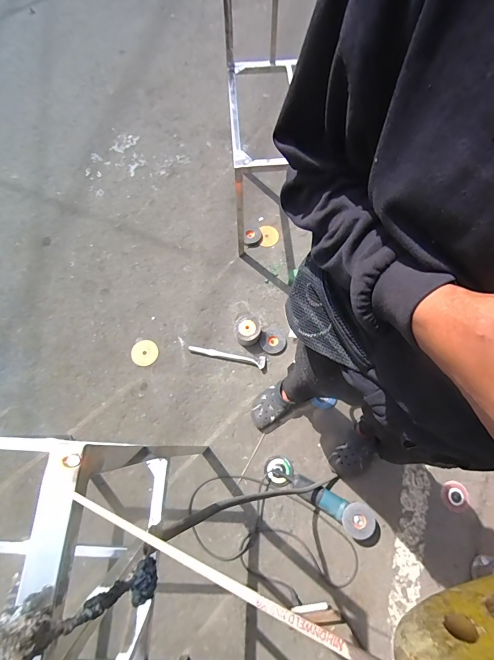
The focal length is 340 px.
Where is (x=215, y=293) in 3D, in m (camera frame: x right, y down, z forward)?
(-0.125, -0.145, 1.357)

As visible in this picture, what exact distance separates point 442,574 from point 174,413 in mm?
988

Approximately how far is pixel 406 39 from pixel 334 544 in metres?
1.252

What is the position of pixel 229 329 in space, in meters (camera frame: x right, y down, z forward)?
(-0.068, -0.003, 1.303)

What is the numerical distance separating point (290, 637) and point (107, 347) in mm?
1096

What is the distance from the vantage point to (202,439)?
1.174 m

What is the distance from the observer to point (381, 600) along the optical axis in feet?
3.339

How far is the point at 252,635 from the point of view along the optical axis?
39.07 inches

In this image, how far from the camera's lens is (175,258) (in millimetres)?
1392

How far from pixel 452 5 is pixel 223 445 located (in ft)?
3.862

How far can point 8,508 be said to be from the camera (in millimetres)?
1065

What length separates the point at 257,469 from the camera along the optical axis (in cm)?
114.3

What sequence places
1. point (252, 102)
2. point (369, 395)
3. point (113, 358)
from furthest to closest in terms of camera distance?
point (252, 102) → point (113, 358) → point (369, 395)

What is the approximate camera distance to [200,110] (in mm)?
1593

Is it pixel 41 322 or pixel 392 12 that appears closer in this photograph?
pixel 392 12

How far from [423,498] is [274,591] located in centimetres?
56.3

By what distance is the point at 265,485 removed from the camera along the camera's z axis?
3.649ft

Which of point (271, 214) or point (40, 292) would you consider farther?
point (271, 214)

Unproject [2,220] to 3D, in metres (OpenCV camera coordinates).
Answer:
(-1.004, -0.451, 1.391)

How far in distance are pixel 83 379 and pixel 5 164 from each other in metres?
1.006

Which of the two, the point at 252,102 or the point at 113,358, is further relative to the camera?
the point at 252,102

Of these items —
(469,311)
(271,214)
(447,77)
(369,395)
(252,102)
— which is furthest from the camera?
(252,102)

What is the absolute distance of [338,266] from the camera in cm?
28.7
